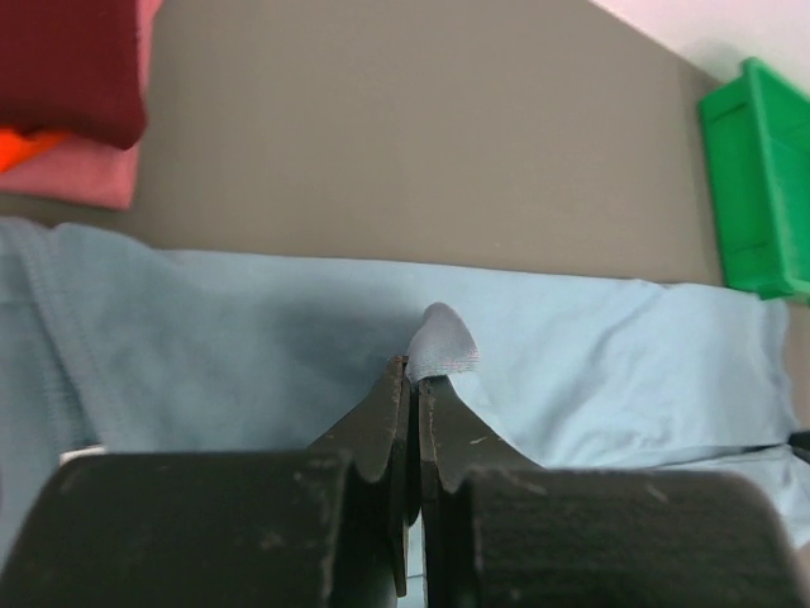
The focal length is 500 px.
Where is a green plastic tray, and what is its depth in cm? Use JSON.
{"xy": [754, 119], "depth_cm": 49.1}
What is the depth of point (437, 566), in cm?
6.2
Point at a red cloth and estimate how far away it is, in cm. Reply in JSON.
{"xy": [68, 51], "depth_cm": 18.2}
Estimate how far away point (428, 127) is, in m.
0.333
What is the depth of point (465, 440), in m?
0.086
